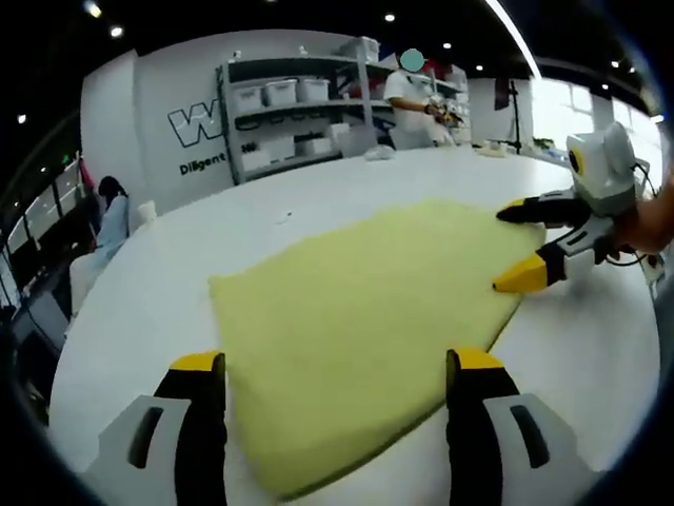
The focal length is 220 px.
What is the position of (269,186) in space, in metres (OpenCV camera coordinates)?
(-0.237, -0.216, 0.684)

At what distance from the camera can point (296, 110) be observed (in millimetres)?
2315

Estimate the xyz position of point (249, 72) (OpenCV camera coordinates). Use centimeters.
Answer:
(-94.4, -183.6, 158.6)

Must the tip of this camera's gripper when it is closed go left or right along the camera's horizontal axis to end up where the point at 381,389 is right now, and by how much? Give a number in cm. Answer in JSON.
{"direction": "right", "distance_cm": 2.4}

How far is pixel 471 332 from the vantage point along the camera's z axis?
123mm

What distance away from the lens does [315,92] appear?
1.791 m

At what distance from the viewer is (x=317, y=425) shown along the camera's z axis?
8.6cm

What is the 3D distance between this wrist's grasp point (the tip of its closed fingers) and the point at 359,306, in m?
0.043

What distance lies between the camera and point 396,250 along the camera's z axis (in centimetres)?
22.5

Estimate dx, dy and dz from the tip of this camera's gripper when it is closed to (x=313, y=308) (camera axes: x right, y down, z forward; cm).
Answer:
(-1.9, -0.8, 4.2)

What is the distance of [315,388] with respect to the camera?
10.6 cm

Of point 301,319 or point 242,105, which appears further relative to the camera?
point 242,105

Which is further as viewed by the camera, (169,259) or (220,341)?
(169,259)

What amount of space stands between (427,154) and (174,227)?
3.703 feet

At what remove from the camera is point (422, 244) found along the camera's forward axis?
0.229 m

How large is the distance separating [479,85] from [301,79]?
418.4 cm

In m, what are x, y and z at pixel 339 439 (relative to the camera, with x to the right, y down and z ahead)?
(-0.001, 0.089, 0.079)

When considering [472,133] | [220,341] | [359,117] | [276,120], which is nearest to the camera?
[220,341]

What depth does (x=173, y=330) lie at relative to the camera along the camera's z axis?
0.157 meters

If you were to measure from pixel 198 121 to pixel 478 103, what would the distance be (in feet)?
17.427

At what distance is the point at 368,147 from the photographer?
7.182 ft

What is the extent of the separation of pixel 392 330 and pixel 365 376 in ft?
0.125

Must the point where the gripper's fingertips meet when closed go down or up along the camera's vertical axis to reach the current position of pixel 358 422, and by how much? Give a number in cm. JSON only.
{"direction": "down", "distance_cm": 3.2}

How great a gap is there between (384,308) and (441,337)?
48mm

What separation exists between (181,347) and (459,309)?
22.3cm

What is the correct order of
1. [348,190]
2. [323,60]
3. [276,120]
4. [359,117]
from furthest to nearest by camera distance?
[359,117], [276,120], [323,60], [348,190]

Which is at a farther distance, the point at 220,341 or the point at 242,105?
the point at 242,105
